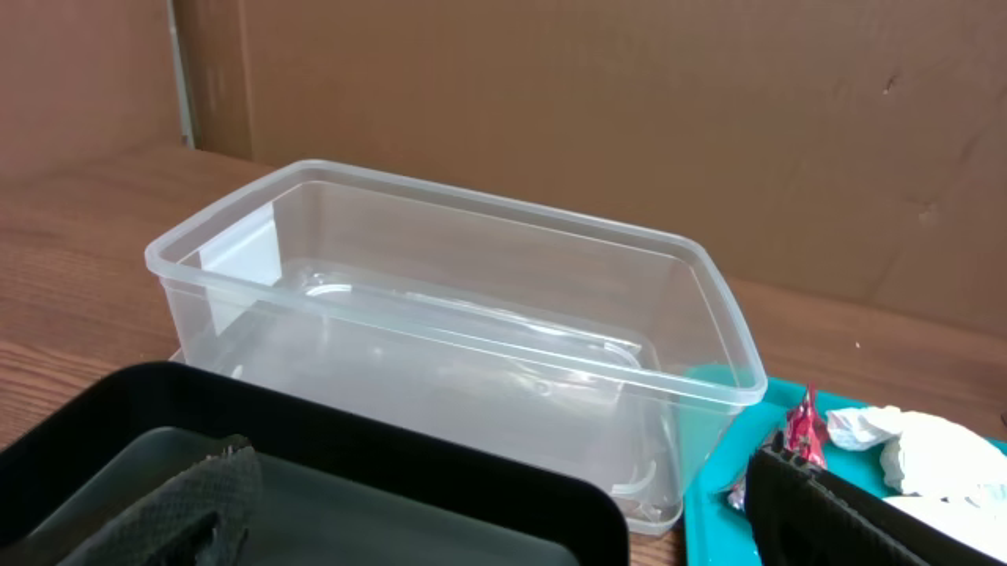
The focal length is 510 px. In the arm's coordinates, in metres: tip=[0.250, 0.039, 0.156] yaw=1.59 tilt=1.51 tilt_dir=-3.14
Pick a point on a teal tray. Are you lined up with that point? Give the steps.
Teal tray: at (718, 532)
Spot straight below the gripper: below the picture
Error right in the picture ≈ 0.153 m
Error up in the picture ≈ 0.112 m
Picture right, in the arm's axes = (cos(yaw), sin(yaw)) = (cos(1.59), sin(1.59)) = (-0.019, 1.000)
Picture up, in the arm's axes = (-sin(yaw), cos(yaw)) = (-1.000, -0.019)
Move = error right * picture right + error up * picture up = 0.153 * (-0.019, 1.000) + 0.112 * (-1.000, -0.019) = (-0.115, 0.151) m
Target = tip + move = (0.250, 0.039) + (-0.115, 0.151) = (0.135, 0.190) m
Distance to move = sqrt((-0.115)^2 + 0.151^2) = 0.190 m
Lined up (within 0.02 m)? 0.190 >= 0.02, so no
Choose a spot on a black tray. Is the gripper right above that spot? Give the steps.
Black tray: at (383, 496)
Spot straight below the gripper: below the picture
Error right in the picture ≈ -0.034 m
Error up in the picture ≈ 0.111 m
Picture right, in the arm's axes = (cos(yaw), sin(yaw)) = (cos(1.59), sin(1.59)) = (-0.019, 1.000)
Picture up, in the arm's axes = (-sin(yaw), cos(yaw)) = (-1.000, -0.019)
Move = error right * picture right + error up * picture up = -0.034 * (-0.019, 1.000) + 0.111 * (-1.000, -0.019) = (-0.110, -0.036) m
Target = tip + move = (0.250, 0.039) + (-0.110, -0.036) = (0.140, 0.003) m
Distance to move = sqrt((-0.110)^2 + (-0.036)^2) = 0.116 m
Lined up (within 0.02 m)? 0.116 >= 0.02, so no
